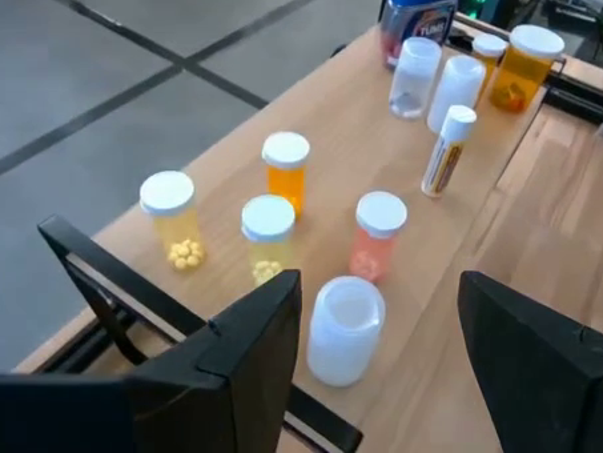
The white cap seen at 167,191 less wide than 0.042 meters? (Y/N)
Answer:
Y
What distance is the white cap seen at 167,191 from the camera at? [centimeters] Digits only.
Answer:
21.8
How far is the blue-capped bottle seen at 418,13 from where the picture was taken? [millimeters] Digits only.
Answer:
380
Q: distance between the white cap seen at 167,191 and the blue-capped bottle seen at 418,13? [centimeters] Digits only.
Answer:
27.8
